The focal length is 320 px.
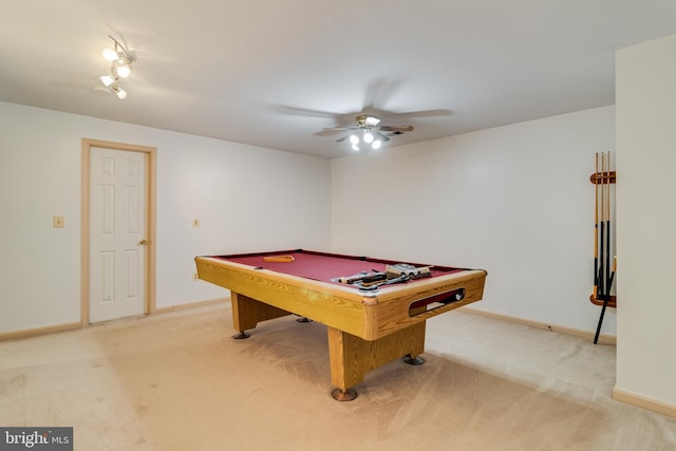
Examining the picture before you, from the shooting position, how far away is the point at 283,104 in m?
2.95

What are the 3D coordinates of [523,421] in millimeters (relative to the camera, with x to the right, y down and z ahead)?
(1023, 1084, 1775)

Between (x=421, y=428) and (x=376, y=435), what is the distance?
10.2 inches

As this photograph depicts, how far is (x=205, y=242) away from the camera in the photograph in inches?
165

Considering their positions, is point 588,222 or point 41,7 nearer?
point 41,7

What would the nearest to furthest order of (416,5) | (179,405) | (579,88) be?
1. (416,5)
2. (179,405)
3. (579,88)

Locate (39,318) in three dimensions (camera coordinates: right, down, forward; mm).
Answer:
(-2910, 906, 3139)

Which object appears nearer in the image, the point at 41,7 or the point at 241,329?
the point at 41,7

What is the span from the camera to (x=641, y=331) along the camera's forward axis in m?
1.93

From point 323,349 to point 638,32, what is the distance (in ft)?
9.77

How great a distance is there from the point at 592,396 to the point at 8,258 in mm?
4834

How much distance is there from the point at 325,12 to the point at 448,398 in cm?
233

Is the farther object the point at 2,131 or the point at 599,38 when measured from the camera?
the point at 2,131

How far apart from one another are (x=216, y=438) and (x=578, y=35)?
2.96m

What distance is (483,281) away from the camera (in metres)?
2.28

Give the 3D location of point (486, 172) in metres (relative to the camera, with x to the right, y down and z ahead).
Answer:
(1.73, -0.61, 3.75)

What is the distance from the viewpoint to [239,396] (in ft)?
6.65

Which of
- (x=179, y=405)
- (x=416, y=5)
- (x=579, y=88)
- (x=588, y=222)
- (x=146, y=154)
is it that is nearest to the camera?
(x=416, y=5)

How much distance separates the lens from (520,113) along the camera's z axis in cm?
318

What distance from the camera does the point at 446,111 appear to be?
310 centimetres

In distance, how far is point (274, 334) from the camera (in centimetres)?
314

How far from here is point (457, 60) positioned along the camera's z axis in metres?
2.14

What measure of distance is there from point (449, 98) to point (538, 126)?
49.6 inches
